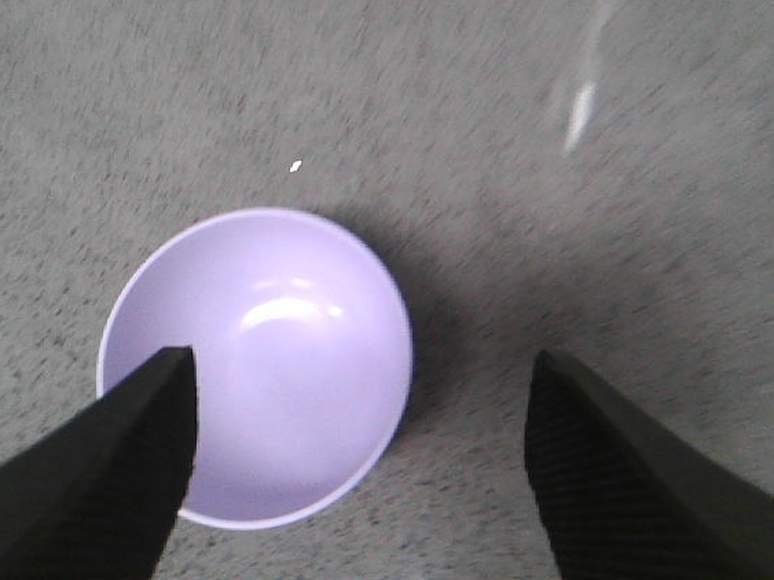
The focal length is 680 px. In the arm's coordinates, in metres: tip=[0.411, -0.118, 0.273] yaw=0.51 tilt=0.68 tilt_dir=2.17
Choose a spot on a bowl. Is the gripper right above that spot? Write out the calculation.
Bowl: pixel (290, 312)
Where the gripper would land: (388, 425)
Gap right in the picture ≈ -0.048 m
Gap up in the picture ≈ 0.052 m
Picture right, in the arm's axes = (cos(yaw), sin(yaw)) = (cos(0.51), sin(0.51)) = (0.873, 0.488)
Picture up, in the arm's axes = (-sin(yaw), cos(yaw)) = (-0.488, 0.873)
Move = gap right * picture right + gap up * picture up = -0.048 * (0.873, 0.488) + 0.052 * (-0.488, 0.873) = (-0.067, 0.022) m
New position = tip + move = (0.411, -0.118) + (-0.067, 0.022) = (0.344, -0.096) m
Distance to move = sqrt((-0.067)^2 + 0.022^2) = 0.071 m
Lined up (within 0.02 m)? 0.071 >= 0.02, so no
